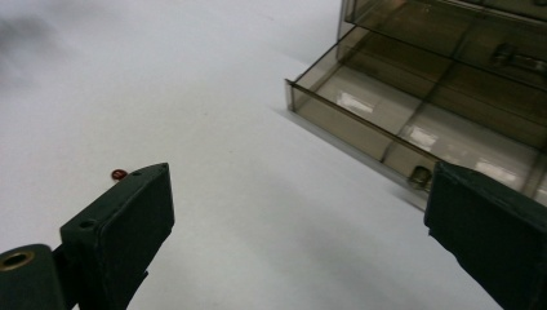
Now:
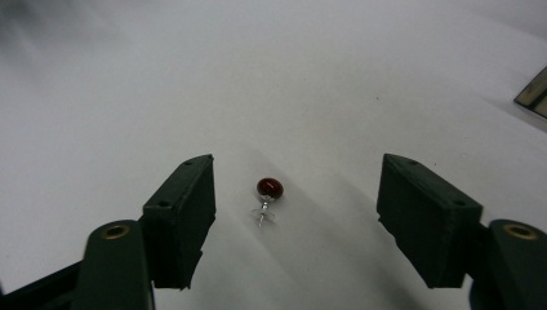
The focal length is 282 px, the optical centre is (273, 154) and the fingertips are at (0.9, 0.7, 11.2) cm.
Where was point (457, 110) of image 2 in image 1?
[252, 116]
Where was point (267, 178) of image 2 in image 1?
[118, 169]
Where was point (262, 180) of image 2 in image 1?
[114, 170]
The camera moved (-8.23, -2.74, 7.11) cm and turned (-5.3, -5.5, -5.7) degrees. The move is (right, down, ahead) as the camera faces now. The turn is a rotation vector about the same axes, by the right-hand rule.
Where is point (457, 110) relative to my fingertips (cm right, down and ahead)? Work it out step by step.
Same point in image 1: (252, 116)
Lens distortion: small
Corrected for the turn = (252, 116) rotated by (5.3, 5.5, 5.7) degrees = (284, 89)
Disparity in x = 284 - 457 = -173 px
Pixels from centre = 284 - 273 = 11 px
Depth = (focal length * move right - pixels from centre * move ahead) / disparity = (282 * (-8.23) - 11 * 7.11) / (-173) = (-2320.86 - 78.21) / (-173) = -2399.07 / (-173) = 13.9 cm
Right of the camera = (x - centre x) * depth / focal length = (457 - 273) * 13.9 / 282 = 9.1 cm
Down from the camera = (y - centre y) * depth / focal length = (110 - 154) * 13.9 / 282 = -2.2 cm
From the fingertips = (right, down, depth) - fingertips = (9.1, -2.2, 13.9) - (0.9, 0.7, 11.2) = (8.2, -2.9, 2.7) cm
Between the fingers? no
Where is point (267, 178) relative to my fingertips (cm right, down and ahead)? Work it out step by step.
Same point in image 1: (118, 169)
Lens distortion: small
Corrected for the turn = (118, 169) rotated by (5.3, 5.5, 5.7) degrees = (152, 129)
Disparity in x = 152 - 267 = -115 px
Pixels from centre = 152 - 273 = -121 px
Depth = (focal length * move right - pixels from centre * move ahead) / disparity = (282 * (-8.23) - (-121) * 7.11) / (-115) = (-2320.86 - (-860.31)) / (-115) = -1460.55 / (-115) = 12.7 cm
Right of the camera = (x - centre x) * depth / focal length = (267 - 273) * 12.7 / 282 = -0.3 cm
Down from the camera = (y - centre y) * depth / focal length = (178 - 154) * 12.7 / 282 = 1.1 cm
From the fingertips = (right, down, depth) - fingertips = (-0.3, 1.1, 12.7) - (0.9, 0.7, 11.2) = (-1.2, 0.4, 1.5) cm
Between the fingers? maybe
